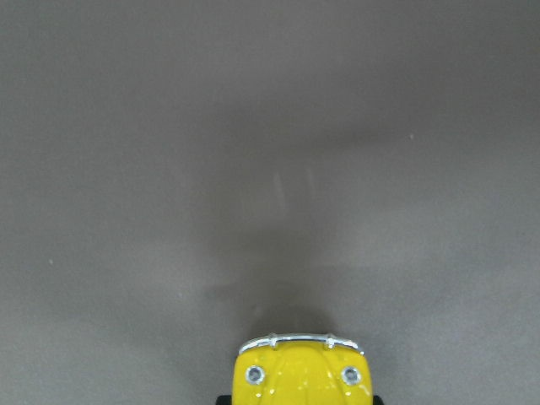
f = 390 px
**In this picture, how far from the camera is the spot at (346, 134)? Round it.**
15 centimeters

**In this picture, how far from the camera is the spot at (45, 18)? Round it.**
14 centimeters

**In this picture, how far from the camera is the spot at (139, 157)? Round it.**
15 centimeters

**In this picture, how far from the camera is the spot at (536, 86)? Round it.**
15 centimeters

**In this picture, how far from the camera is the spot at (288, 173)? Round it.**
16 centimeters

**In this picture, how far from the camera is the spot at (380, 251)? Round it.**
17 centimeters

